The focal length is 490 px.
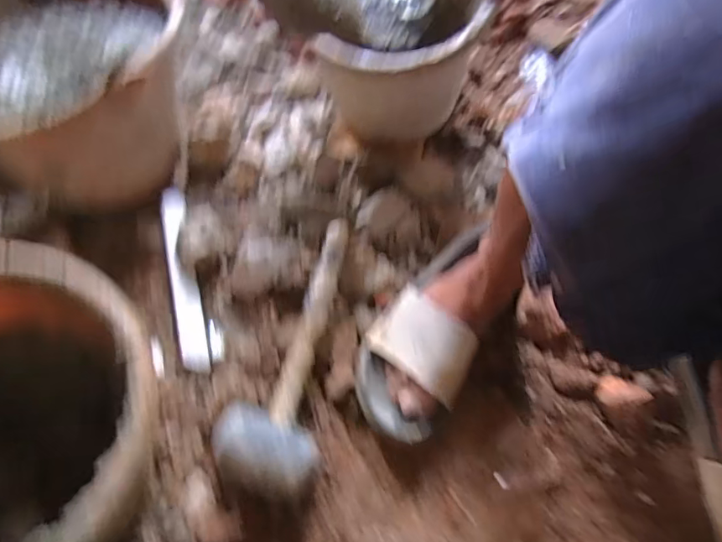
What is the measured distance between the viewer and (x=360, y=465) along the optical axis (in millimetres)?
512

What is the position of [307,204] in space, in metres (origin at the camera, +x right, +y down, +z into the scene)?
(-0.070, -0.087, 0.651)

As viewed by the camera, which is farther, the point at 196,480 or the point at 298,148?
the point at 298,148

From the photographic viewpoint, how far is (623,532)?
47.6cm

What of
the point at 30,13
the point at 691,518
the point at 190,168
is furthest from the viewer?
the point at 190,168

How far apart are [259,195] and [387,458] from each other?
0.380 metres

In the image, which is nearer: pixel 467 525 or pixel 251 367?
pixel 467 525

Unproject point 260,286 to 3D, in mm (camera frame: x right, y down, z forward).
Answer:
(-121, 19, 599)

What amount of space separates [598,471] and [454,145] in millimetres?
468

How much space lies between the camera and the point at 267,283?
0.597 metres

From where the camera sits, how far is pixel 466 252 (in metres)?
0.579

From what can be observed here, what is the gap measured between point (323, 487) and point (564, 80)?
1.410 ft

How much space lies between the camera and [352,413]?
541 millimetres

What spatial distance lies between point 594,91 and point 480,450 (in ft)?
1.356

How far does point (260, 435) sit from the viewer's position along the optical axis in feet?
1.570

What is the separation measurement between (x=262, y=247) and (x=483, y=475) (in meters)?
0.360

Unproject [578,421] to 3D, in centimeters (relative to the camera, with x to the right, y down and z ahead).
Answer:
(22.7, 15.7, 50.8)

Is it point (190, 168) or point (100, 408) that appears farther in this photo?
point (190, 168)

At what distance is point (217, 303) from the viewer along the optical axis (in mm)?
605

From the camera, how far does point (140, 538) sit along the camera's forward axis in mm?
495

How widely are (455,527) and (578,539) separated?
0.119 meters

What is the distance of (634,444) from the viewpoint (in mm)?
495

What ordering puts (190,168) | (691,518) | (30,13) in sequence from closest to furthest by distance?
1. (691,518)
2. (30,13)
3. (190,168)
